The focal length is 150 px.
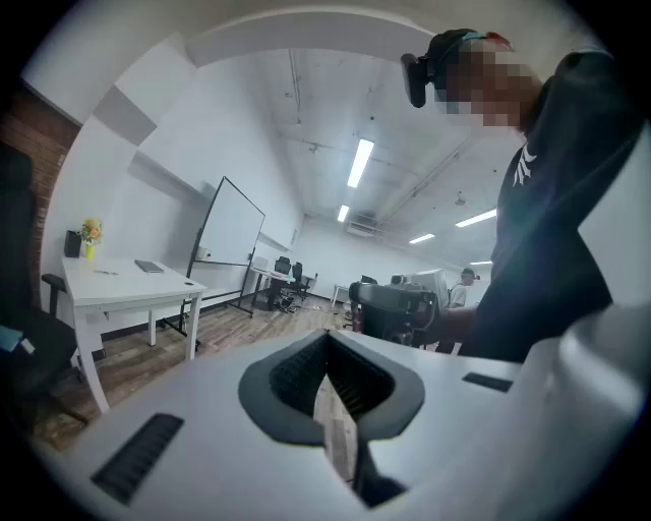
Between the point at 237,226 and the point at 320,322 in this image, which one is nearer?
the point at 237,226

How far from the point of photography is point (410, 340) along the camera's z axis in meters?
0.187

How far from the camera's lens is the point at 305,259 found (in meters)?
4.514

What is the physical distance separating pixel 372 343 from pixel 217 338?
1670 millimetres

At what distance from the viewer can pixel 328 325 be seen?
96.72 inches

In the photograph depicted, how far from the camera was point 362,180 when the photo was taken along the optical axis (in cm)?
252.5

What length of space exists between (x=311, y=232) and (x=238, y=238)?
3.206m

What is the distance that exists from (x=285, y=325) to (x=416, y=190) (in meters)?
3.023

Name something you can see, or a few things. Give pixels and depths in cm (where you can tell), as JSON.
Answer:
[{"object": "whiteboard", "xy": [229, 224], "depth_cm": 125.3}, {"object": "white desk", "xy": [122, 285]}]

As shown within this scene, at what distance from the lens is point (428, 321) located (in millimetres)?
175

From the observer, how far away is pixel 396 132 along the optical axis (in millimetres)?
1402

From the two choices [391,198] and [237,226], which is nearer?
[237,226]

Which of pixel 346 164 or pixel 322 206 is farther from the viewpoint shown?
pixel 322 206

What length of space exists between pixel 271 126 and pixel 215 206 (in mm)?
1284

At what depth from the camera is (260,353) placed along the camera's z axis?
0.068 metres

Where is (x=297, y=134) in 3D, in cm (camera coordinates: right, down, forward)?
(-37.6, -168.0, 172.4)

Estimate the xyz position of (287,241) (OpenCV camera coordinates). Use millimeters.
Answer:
(-937, -426, 3702)

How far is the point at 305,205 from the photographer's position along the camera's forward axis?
3970mm
